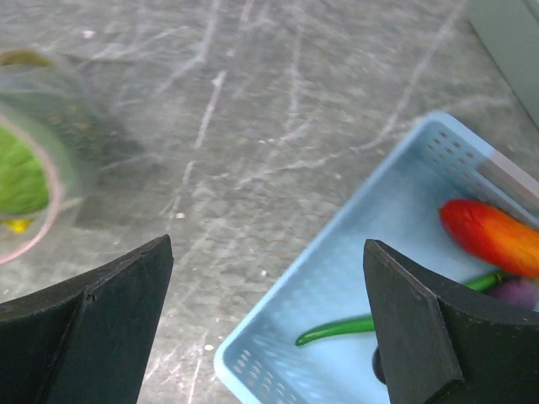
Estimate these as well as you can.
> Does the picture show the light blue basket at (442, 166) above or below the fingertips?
above
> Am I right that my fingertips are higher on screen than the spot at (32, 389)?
yes
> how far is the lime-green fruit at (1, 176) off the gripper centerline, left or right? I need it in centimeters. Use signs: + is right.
-20.1
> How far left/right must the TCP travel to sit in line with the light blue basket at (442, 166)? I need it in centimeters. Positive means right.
+16.8
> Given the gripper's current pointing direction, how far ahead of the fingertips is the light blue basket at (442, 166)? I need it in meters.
0.184
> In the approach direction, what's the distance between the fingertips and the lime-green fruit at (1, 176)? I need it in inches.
4.0
